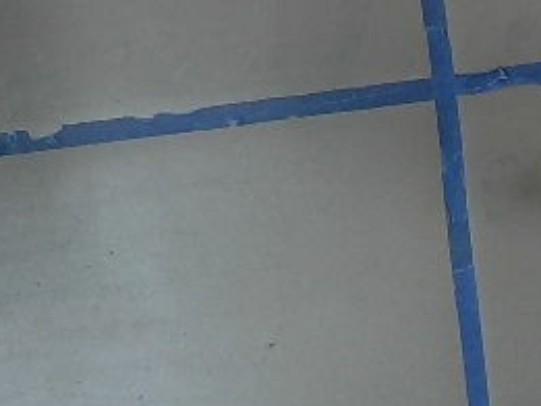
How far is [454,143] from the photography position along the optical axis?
1.414 feet

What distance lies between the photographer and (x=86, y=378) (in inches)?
18.25

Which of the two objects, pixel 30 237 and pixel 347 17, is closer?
pixel 347 17

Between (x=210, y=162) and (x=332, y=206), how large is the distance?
0.059 meters

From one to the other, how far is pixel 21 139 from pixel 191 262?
0.095 meters

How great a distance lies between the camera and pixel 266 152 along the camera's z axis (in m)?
0.440

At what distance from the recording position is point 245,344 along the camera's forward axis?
1.489ft

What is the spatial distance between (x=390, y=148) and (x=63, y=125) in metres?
0.150

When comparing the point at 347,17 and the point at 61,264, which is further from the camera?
the point at 61,264

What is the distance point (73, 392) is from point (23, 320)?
42 millimetres

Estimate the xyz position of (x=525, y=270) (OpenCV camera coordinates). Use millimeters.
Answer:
(118, 31, 436)

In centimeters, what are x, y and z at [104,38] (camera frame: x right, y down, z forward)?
(-7.4, -7.4, 43.9)

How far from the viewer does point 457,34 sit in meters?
0.424

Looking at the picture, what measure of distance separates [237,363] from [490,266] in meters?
0.127

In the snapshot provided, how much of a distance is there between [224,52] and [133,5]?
1.80 inches

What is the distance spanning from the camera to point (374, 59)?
0.429 m

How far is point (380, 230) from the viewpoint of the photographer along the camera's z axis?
1.443ft

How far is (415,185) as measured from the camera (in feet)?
1.428

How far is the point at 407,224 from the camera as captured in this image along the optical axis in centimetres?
43.8

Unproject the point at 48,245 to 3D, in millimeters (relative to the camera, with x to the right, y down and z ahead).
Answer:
(-103, 20, 456)
